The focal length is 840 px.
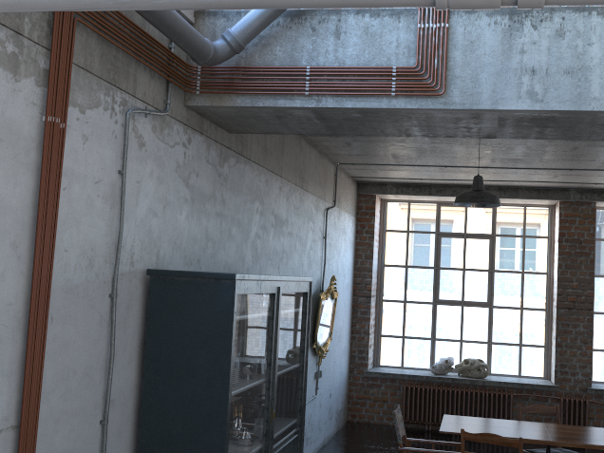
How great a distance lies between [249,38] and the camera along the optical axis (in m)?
5.51

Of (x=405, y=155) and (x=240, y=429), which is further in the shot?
(x=405, y=155)

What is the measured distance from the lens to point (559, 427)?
867 centimetres

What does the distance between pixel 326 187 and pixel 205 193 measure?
4.92 m

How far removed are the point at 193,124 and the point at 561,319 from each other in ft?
29.2

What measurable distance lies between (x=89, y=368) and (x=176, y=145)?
173 centimetres

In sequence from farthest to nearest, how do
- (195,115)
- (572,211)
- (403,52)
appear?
(572,211) > (195,115) > (403,52)

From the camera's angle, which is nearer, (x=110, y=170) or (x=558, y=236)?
(x=110, y=170)

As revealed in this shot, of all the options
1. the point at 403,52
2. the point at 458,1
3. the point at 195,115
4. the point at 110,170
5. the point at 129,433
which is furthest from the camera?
the point at 195,115

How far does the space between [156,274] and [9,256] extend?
1.48 m

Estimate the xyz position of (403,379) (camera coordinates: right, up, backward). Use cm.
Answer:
(162, -245, -1358)

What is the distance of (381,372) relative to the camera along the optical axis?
1357cm

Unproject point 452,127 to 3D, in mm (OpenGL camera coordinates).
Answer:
(1085, 712, -6042)

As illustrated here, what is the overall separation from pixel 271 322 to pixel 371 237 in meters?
7.87

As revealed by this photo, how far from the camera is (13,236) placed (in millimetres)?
3753

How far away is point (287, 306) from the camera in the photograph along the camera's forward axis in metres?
6.60

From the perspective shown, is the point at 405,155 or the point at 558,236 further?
the point at 558,236

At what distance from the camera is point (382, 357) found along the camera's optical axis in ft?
47.4

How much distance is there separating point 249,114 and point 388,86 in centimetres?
107

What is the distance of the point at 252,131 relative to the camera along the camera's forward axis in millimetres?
6680

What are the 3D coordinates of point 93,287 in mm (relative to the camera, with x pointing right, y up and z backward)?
(-1120, -326, -4548)

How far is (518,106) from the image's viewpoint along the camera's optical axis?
5.30 metres

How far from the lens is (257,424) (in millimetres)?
5858
